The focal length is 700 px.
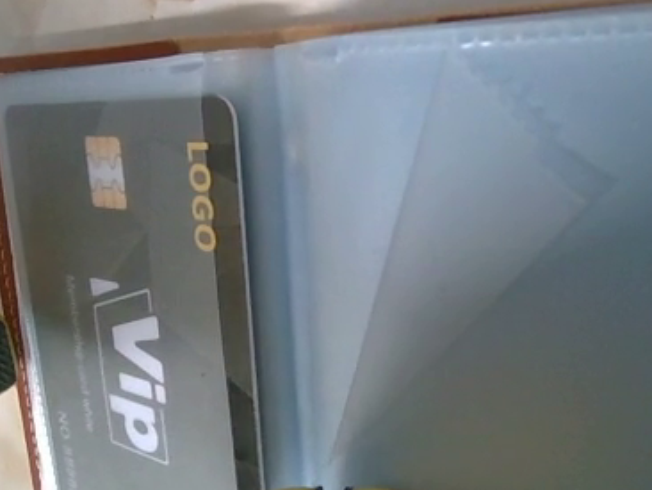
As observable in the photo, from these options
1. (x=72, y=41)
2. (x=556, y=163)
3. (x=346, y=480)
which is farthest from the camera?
(x=72, y=41)

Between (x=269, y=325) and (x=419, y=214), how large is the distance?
2.8 centimetres

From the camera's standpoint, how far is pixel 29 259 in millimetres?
128

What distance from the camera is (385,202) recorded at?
0.267ft

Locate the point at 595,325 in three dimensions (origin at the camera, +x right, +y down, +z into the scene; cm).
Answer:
(2.7, 0.8, 7.0)

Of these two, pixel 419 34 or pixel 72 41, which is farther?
pixel 72 41

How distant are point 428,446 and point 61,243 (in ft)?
0.236

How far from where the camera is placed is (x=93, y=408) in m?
0.123

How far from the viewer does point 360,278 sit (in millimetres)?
86

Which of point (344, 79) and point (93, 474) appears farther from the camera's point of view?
point (93, 474)

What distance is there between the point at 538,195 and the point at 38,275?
93mm

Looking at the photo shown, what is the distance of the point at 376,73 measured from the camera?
0.260 ft

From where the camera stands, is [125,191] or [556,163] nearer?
[556,163]

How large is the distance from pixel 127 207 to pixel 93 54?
0.031 metres

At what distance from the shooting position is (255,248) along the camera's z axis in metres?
0.093

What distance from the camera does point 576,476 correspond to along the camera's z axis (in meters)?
0.074

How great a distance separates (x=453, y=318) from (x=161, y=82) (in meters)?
0.052

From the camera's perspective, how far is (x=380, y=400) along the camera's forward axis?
3.42 inches

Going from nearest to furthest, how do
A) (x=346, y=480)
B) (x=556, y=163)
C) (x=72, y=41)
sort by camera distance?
(x=556, y=163) → (x=346, y=480) → (x=72, y=41)

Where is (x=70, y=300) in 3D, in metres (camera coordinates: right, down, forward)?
(-0.044, 0.010, 0.121)

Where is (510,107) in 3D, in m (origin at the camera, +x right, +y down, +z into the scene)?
(0.019, -0.014, 0.071)

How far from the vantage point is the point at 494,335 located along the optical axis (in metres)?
0.076
